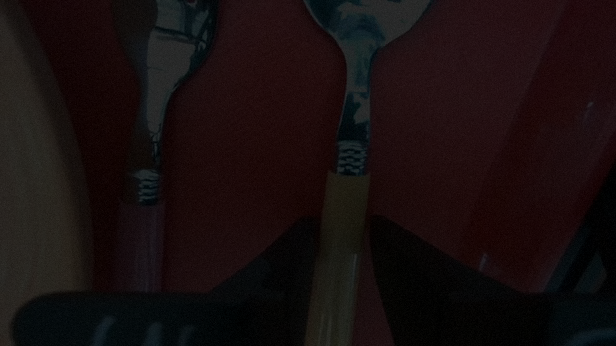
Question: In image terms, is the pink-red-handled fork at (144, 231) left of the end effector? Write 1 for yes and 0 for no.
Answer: 1

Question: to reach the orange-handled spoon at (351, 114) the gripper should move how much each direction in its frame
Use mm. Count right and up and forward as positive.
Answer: +1, +40, -4

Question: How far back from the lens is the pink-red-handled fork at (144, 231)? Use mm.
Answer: 92

